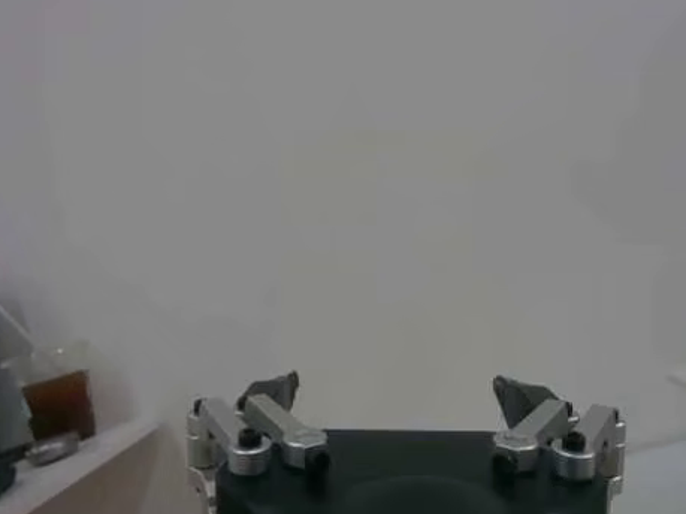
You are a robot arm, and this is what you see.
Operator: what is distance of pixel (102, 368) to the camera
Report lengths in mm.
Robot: around 704 mm
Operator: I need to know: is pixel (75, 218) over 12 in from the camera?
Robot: yes
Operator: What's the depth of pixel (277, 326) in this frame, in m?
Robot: around 0.667 m
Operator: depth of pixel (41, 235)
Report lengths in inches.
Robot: around 27.7 in
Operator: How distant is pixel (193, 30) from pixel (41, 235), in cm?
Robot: around 34.8 cm
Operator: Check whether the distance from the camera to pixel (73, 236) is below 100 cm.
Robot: yes
